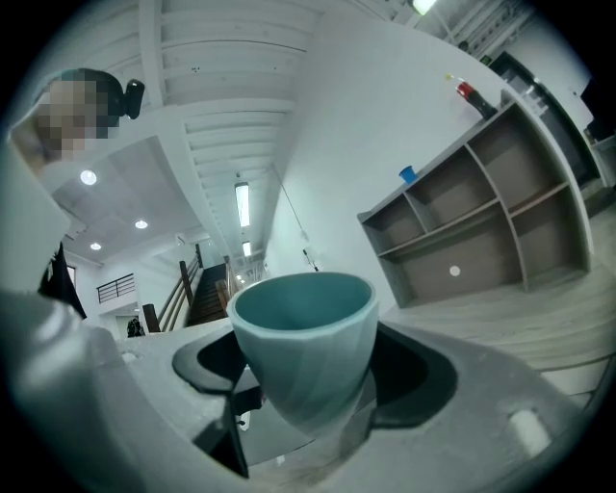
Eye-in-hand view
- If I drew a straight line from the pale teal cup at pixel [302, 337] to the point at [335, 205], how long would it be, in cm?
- about 123 centimeters
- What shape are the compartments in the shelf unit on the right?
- They look roughly rectangular, though the wide lens bends them a bit.
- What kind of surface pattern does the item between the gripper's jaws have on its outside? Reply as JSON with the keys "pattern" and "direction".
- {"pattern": "broad facets or flutes", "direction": "diagonal"}
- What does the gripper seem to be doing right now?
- Grasping or releasing a cup
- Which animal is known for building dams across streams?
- The beaver
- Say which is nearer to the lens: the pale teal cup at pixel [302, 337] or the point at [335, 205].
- the pale teal cup at pixel [302, 337]
